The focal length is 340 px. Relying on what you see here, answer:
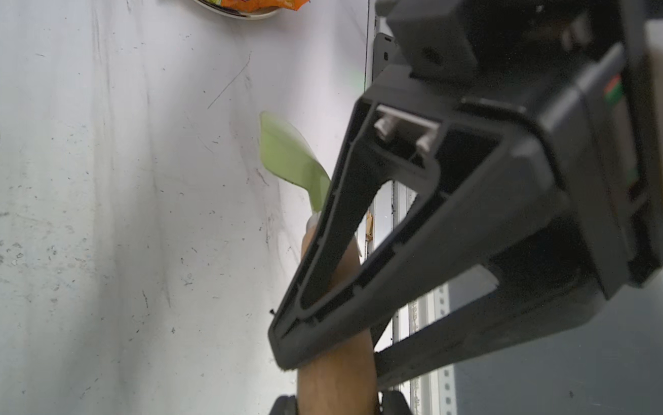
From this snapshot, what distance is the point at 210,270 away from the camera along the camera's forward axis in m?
0.276

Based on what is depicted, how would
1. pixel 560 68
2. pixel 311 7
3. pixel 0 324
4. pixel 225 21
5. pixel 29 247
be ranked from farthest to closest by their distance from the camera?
pixel 311 7, pixel 225 21, pixel 29 247, pixel 0 324, pixel 560 68

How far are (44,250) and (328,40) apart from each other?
1.206 feet

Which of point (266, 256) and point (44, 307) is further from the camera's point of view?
point (266, 256)

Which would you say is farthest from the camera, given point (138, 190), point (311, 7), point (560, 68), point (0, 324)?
point (311, 7)

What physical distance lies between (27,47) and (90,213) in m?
0.157

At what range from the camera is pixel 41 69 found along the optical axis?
28.8cm

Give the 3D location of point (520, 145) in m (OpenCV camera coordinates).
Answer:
(0.034, -0.011, 0.063)

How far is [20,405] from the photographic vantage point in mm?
202

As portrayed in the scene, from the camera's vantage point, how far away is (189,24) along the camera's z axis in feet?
1.209

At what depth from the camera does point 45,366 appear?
0.213 meters

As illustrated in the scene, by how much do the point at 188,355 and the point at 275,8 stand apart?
357 mm

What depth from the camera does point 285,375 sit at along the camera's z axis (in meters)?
0.265

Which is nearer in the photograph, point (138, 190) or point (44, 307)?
point (44, 307)

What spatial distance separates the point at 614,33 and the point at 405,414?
0.085 meters

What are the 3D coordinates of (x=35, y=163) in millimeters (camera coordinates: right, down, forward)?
(-228, -31, 257)

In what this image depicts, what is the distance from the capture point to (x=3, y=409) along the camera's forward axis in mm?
198

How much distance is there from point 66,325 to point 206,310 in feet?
0.298

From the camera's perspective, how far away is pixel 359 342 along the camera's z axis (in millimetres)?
101

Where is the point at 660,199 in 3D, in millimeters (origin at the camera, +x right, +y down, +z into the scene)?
(70, -2, 75)

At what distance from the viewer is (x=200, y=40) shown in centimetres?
36.5
